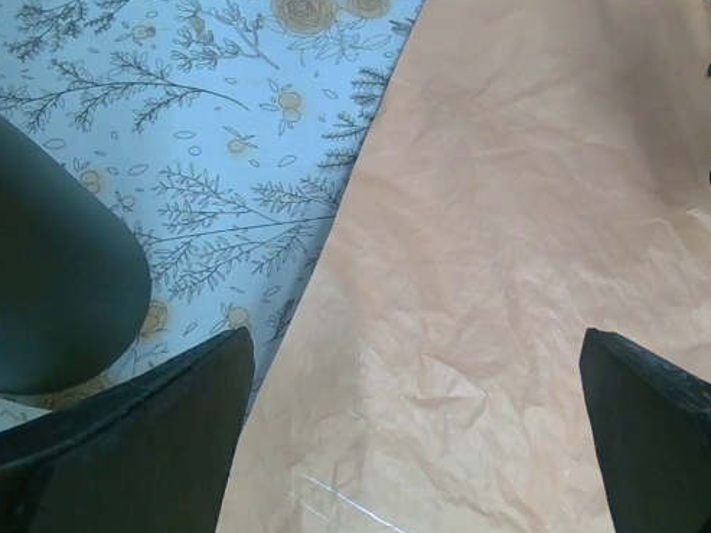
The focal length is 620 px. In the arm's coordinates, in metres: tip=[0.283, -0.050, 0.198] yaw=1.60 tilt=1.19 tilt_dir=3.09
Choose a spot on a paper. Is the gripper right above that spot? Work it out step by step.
Paper: at (537, 225)
Spot straight below the gripper: (355, 406)
Offset right in the image: about 0.105 m
Offset up in the image: about 0.108 m
Image right, in the arm's axes = (cos(yaw), sin(yaw)) = (cos(1.60), sin(1.60)) = (-0.029, 1.000)
Image up, in the arm's axes = (-sin(yaw), cos(yaw)) = (-1.000, -0.029)
Move = offset right * image right + offset up * image up = 0.105 * (-0.029, 1.000) + 0.108 * (-1.000, -0.029) = (-0.111, 0.102) m
Target = tip + move = (0.283, -0.050) + (-0.111, 0.102) = (0.172, 0.052) m
Length of the move = sqrt((-0.111)^2 + 0.102^2) = 0.151 m
Lined up (within 0.02 m)? 0.151 >= 0.02, so no
